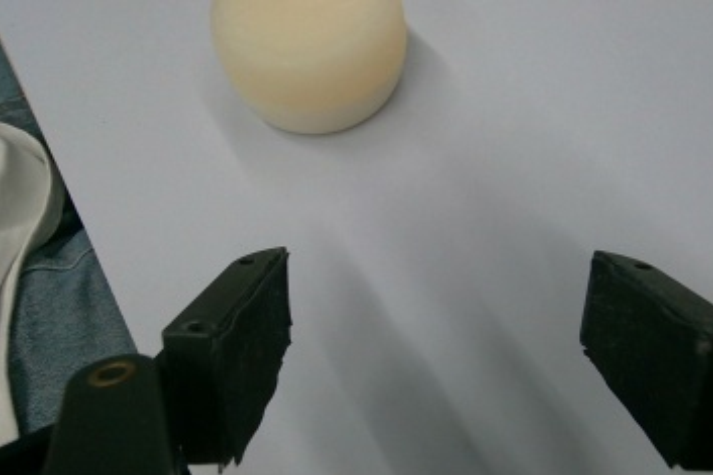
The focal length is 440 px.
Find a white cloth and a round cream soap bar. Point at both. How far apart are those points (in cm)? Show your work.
White cloth: at (15, 186), depth ~ 27.4 cm
Round cream soap bar: at (312, 53), depth ~ 13.2 cm
Difference across the image ~ 21.4 cm
Depth difference = 27.4 - 13.2 = 14.2 cm
Total distance = sqrt(difference across the image**2 + depth difference**2) = sqrt(21.4**2 + 14.2**2) = 25.7 cm
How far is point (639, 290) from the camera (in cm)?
7.5
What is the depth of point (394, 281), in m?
0.136
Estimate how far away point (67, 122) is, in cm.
17.1
